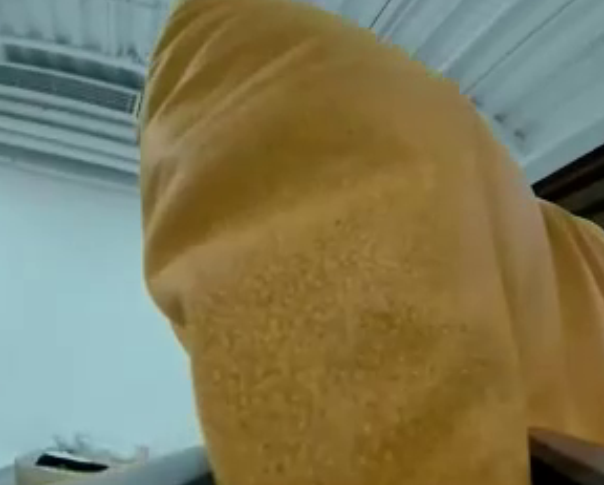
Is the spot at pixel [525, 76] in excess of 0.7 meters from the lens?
yes
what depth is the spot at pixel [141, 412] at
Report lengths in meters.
The depth is 2.016 meters.
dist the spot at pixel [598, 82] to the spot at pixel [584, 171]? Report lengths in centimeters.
It's about 69.2 centimeters.
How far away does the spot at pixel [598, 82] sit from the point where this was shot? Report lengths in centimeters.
It's 130.5 centimeters away.
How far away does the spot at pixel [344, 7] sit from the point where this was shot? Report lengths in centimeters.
It's about 148.5 centimeters away.
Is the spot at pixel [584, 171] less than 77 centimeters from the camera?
no
